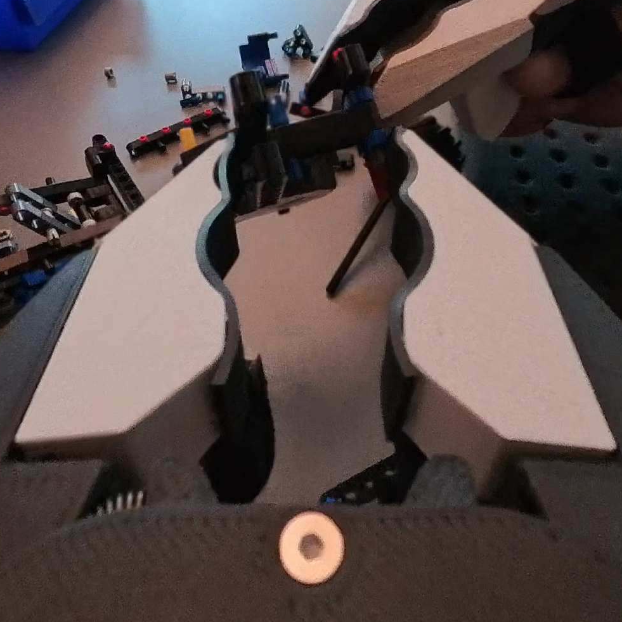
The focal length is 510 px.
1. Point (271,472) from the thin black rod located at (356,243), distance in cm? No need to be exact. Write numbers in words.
Eleven centimetres
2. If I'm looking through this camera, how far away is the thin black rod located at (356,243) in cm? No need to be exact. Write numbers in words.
Twenty-six centimetres
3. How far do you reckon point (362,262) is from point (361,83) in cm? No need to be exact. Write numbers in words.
Fourteen centimetres
